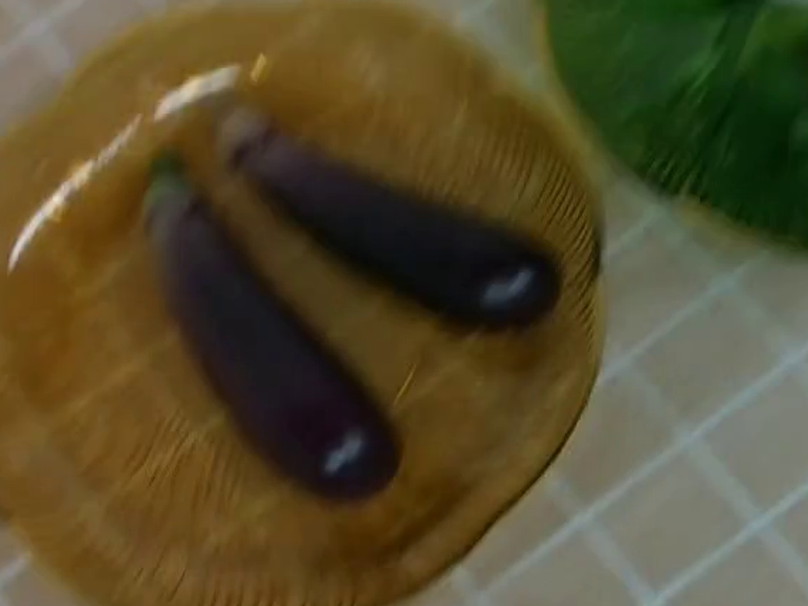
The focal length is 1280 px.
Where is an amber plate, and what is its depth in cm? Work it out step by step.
Location: (91, 440)
Endpoints: (30, 548), (502, 77)
Span in the image = √((502 - 30)² + (548 - 77)²) = 667 px
Actual span ≈ 23.5 cm
Depth = focal length × actual span / span in the image = 1280 × 23.5 / 667 = 45.1 cm
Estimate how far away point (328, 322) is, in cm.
48.5
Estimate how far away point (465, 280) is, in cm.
43.7
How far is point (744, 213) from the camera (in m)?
0.449
